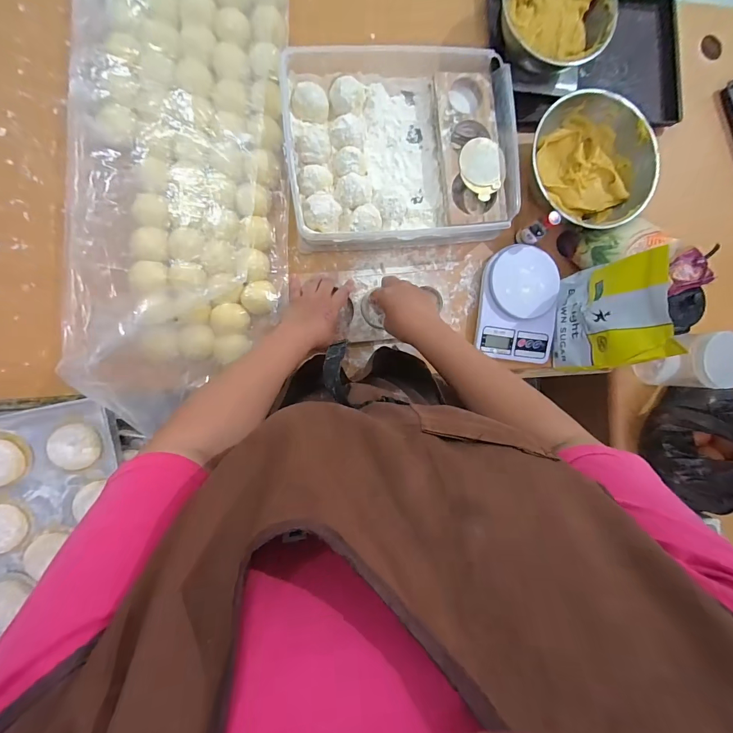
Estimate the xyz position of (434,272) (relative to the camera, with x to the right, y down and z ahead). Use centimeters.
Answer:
(11.7, -16.2, 61.3)

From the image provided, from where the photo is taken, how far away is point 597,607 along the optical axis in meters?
0.162

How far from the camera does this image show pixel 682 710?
13.7 cm

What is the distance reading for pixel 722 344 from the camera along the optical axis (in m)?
0.545

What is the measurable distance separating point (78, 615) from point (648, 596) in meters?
0.276

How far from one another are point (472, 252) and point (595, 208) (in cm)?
22.3

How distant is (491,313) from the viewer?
0.615m

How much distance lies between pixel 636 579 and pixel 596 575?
0.057 ft

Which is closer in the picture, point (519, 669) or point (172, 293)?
point (519, 669)

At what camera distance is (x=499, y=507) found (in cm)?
19.6

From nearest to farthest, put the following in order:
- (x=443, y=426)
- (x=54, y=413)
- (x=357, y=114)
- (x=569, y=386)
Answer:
(x=443, y=426), (x=54, y=413), (x=357, y=114), (x=569, y=386)

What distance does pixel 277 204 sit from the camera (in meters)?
0.564

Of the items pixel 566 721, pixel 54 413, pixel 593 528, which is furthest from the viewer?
pixel 54 413

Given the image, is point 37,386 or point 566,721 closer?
point 566,721

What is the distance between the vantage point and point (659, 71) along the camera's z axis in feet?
2.240

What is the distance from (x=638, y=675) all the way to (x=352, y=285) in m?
0.526

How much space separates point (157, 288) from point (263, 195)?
21.3 centimetres

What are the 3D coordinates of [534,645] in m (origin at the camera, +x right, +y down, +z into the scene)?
(0.073, 0.121, 0.155)

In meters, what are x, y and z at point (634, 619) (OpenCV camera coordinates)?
(0.119, 0.112, 0.158)

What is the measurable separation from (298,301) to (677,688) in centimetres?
49.7

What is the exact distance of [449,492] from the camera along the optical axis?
20.5 centimetres

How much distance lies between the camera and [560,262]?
658mm
